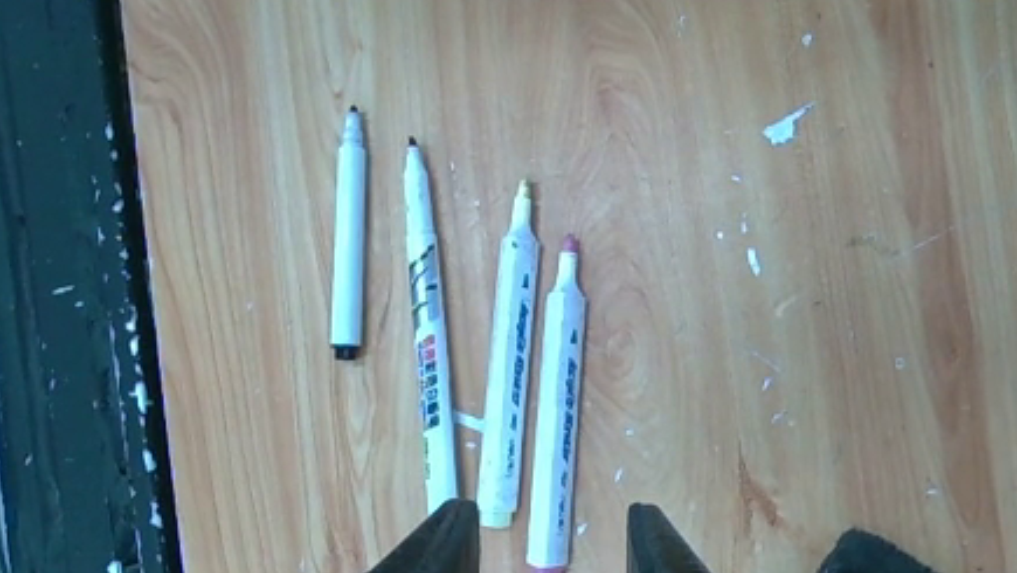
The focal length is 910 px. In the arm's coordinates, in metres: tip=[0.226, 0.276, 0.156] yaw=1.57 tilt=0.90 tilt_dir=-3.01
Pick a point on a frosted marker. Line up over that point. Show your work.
Frosted marker: at (506, 412)
Spot straight below the gripper: (645, 478)
Error right in the image ~ -0.043 m
Error up in the image ~ 0.021 m
Image right, in the arm's axes = (cos(yaw), sin(yaw)) = (cos(1.57), sin(1.57)) = (0.001, 1.000)
Image up, in the arm's axes = (-sin(yaw), cos(yaw)) = (-1.000, 0.001)
Move = error right * image right + error up * image up = -0.043 * (0.001, 1.000) + 0.021 * (-1.000, 0.001) = (-0.021, -0.043) m
New position = tip + move = (0.226, 0.276) + (-0.021, -0.043) = (0.205, 0.233) m
Distance to move = sqrt((-0.021)**2 + (-0.043)**2) = 0.048 m
Lined up to begin with (within 0.02 m)? 0.048 >= 0.02, so no
